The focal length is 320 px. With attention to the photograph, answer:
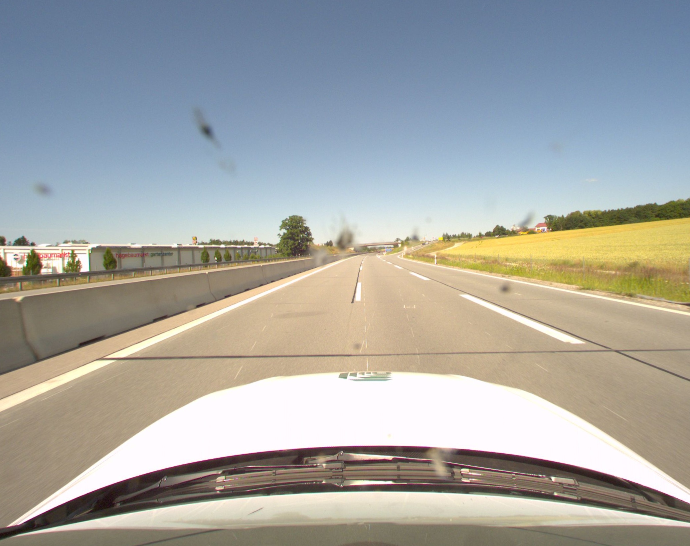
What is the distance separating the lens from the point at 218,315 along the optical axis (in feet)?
27.4

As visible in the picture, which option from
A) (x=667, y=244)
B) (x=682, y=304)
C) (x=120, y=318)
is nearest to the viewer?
(x=120, y=318)

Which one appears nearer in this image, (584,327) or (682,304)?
(584,327)

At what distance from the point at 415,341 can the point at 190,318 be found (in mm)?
5469

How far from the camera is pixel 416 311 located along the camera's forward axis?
8.19m

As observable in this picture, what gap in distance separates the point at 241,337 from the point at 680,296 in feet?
43.0

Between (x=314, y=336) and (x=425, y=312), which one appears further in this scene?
(x=425, y=312)

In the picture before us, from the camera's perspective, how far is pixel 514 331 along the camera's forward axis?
5916 mm

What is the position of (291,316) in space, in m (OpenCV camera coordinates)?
(-1.24, 1.00, 7.83)

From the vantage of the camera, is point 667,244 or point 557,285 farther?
point 667,244

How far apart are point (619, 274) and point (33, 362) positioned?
1761 centimetres

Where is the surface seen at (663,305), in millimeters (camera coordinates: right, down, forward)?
(8235, 827, 8022)

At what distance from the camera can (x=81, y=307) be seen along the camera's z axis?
6.35 m

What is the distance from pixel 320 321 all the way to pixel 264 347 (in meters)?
1.90

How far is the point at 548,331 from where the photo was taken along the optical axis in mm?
5870

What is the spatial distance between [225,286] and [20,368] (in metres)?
7.61

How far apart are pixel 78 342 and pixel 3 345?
1.06m

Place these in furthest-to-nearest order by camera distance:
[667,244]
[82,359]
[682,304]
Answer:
[667,244] → [682,304] → [82,359]

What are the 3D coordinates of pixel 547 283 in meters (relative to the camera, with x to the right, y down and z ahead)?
(8.78, 0.45, 13.59)

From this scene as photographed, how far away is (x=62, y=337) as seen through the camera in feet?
19.2

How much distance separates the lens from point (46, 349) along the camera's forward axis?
5.51 m

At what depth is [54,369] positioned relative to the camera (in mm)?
4712

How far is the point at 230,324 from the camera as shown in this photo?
23.9 feet
